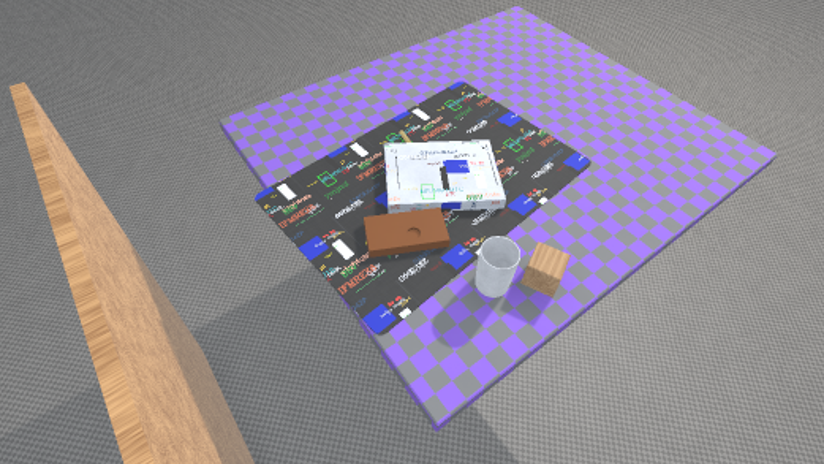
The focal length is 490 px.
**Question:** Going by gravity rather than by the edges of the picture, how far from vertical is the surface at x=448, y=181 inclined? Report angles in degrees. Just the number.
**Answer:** 90

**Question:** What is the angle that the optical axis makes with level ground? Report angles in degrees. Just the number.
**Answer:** 53

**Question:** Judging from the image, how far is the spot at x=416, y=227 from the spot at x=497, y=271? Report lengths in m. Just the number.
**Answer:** 0.16

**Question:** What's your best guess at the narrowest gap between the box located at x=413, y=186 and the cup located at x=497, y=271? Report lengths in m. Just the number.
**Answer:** 0.11

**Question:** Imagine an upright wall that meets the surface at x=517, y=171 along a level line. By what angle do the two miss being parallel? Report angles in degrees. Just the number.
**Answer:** 90

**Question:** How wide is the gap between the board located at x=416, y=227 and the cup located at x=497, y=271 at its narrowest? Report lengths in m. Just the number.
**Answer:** 0.06

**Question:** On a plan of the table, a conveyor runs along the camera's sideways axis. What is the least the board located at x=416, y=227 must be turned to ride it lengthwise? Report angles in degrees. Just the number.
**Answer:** 11

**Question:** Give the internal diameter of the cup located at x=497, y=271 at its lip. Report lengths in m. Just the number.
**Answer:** 0.05

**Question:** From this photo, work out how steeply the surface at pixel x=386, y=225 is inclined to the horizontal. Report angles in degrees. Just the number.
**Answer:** 0

